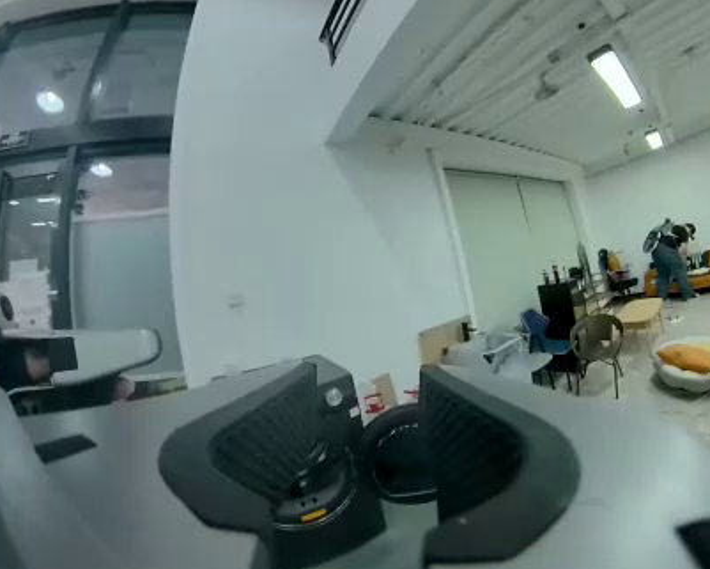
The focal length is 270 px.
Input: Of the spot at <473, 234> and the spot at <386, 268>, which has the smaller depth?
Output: spot at <386, 268>
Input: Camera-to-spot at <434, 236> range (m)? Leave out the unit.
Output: 2.32
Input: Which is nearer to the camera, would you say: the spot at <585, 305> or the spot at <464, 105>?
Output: spot at <464, 105>
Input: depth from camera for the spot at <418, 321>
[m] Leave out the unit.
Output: 2.17
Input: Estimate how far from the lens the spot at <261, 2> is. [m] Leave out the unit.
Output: 1.70
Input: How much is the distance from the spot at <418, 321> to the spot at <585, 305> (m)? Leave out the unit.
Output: 2.09
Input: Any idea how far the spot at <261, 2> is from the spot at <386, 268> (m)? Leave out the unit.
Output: 2.94
